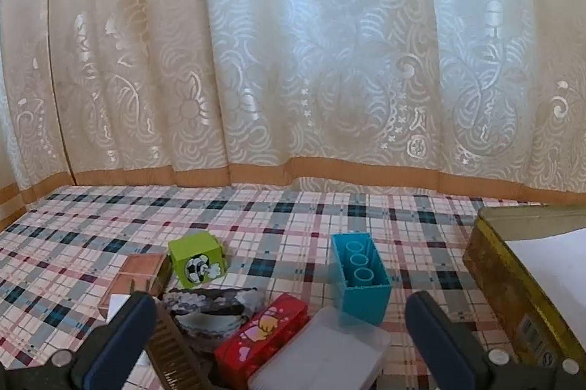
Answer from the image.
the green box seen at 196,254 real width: 42mm
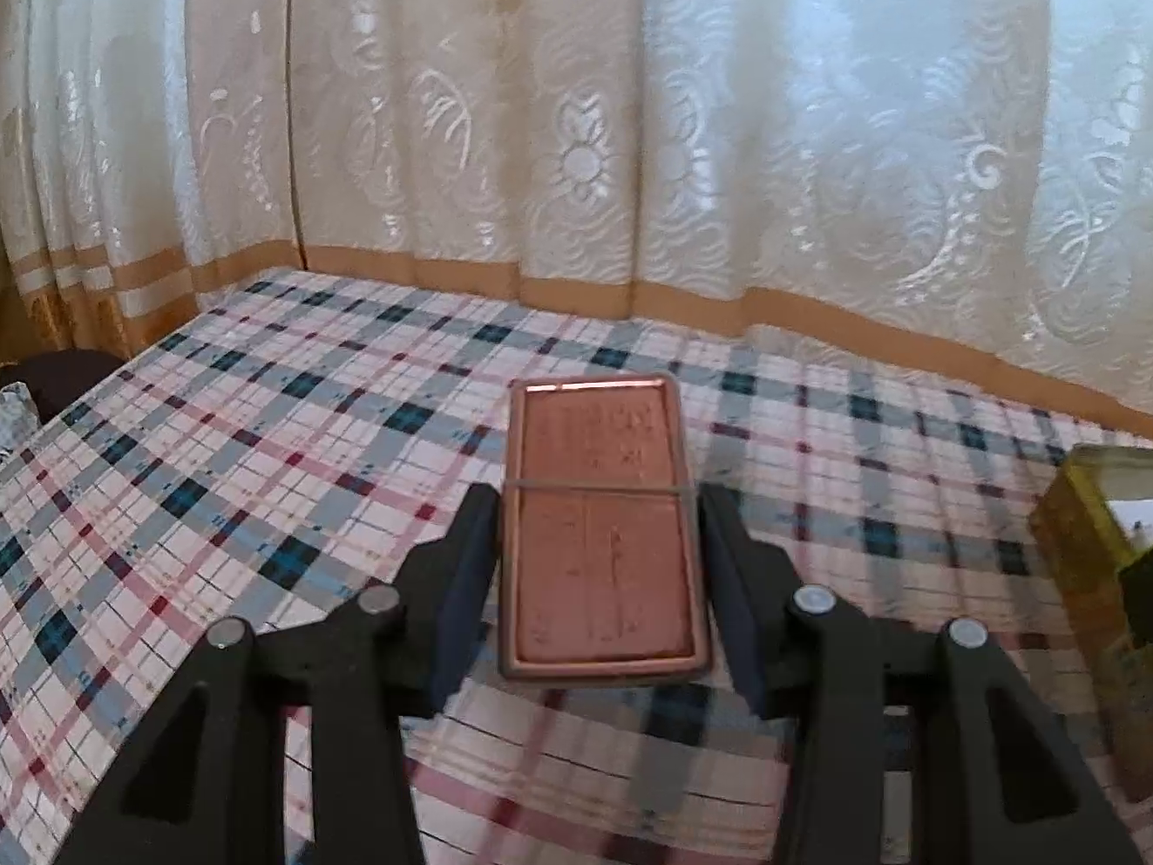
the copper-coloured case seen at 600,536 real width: 40mm
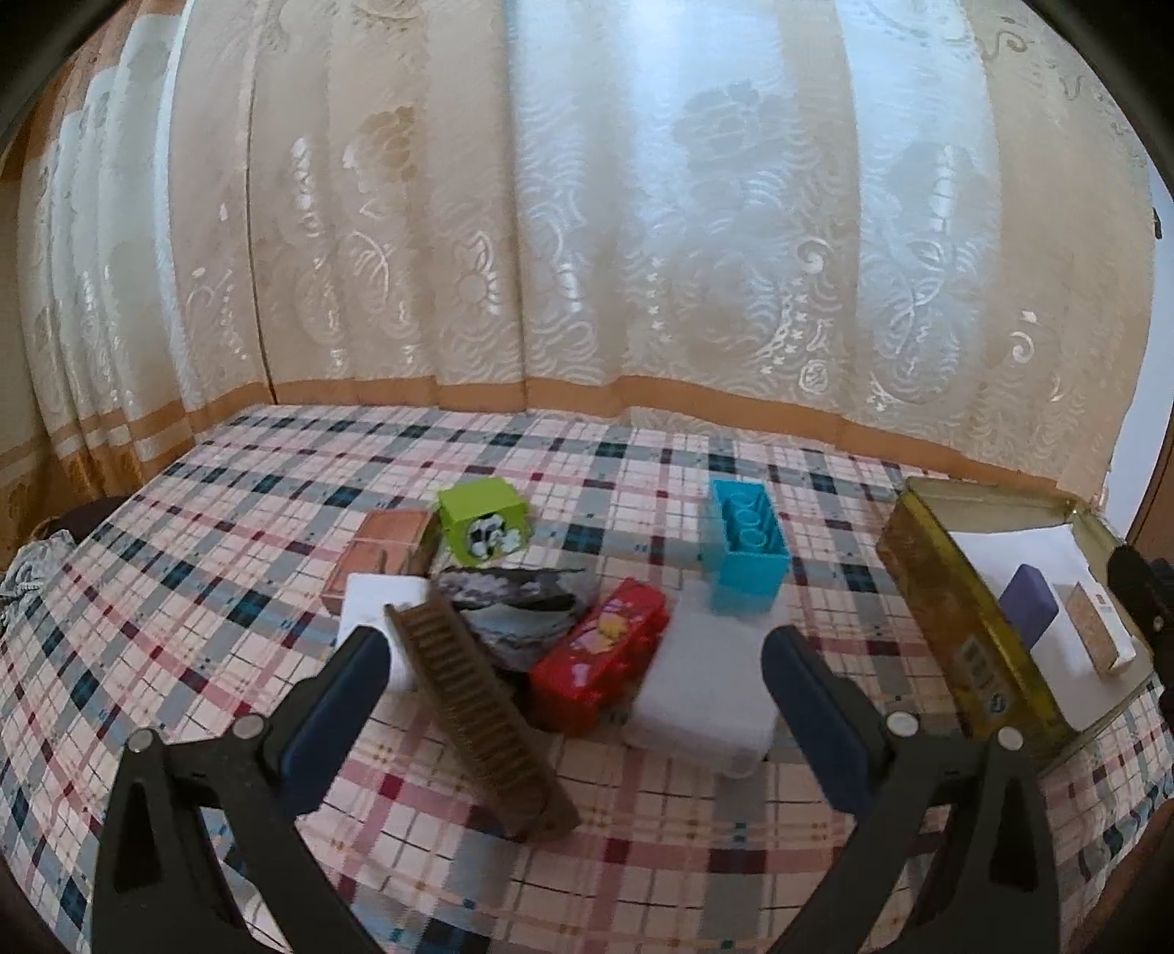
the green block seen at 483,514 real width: 44mm
